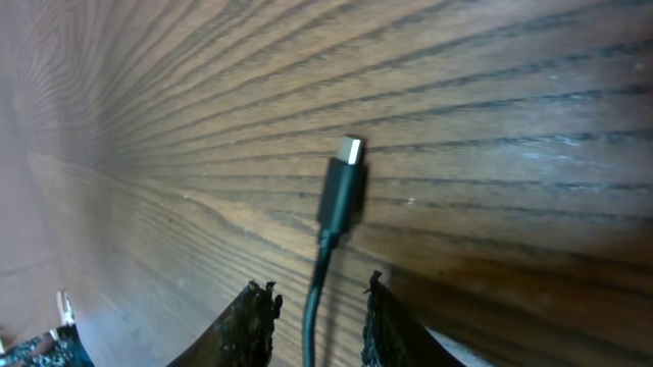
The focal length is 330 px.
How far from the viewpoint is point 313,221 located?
117mm

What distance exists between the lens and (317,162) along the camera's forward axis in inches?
4.28

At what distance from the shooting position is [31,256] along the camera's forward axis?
66.3 centimetres

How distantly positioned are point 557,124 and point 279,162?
0.085 m

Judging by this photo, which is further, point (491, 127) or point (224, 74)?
point (224, 74)

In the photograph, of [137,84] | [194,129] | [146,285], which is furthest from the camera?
[146,285]

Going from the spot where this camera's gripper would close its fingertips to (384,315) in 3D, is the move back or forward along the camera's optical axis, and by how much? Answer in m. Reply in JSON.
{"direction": "back", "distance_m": 0.018}

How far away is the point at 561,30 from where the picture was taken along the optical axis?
60 mm

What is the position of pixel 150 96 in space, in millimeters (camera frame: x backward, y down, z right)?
(-185, -48, -97)

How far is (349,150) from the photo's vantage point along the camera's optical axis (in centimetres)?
9.4

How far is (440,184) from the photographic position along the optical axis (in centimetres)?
8.2

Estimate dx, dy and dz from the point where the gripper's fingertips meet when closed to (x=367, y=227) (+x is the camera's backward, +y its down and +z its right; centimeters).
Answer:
(-0.6, -2.1, 1.4)

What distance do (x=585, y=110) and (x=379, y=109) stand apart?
0.146 feet

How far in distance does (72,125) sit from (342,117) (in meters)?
0.339

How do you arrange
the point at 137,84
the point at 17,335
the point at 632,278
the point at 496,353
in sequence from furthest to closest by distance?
the point at 17,335 → the point at 137,84 → the point at 496,353 → the point at 632,278

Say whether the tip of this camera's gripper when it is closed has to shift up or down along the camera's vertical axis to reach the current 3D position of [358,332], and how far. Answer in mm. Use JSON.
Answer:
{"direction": "down", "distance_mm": 17}

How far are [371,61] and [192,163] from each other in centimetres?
11.6

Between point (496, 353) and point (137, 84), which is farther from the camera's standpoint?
point (137, 84)

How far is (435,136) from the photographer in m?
0.080

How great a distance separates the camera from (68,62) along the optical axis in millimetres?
283

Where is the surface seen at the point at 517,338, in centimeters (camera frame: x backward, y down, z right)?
(-7.8, 3.7, 4.6)

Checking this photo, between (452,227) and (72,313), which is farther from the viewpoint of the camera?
(72,313)

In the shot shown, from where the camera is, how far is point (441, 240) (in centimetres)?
8.5

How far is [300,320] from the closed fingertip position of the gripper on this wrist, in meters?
0.047

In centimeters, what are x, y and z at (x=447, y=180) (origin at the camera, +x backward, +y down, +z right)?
(-8.1, 0.0, 3.0)

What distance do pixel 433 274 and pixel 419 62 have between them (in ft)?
0.181
